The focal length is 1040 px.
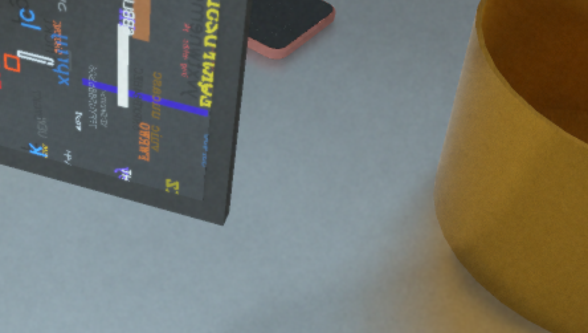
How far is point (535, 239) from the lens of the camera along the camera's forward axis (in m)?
0.508

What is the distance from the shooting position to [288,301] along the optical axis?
0.527 meters

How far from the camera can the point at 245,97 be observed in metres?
0.646

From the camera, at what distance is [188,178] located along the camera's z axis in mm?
393

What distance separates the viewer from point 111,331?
1.639 ft

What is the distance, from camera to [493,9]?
1.871ft

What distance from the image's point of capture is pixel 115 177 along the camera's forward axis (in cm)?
40.2

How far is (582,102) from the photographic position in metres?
0.664
